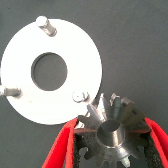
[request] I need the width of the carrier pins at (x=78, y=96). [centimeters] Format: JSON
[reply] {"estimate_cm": 1.3}
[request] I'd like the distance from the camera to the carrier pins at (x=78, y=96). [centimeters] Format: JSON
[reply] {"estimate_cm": 15.1}
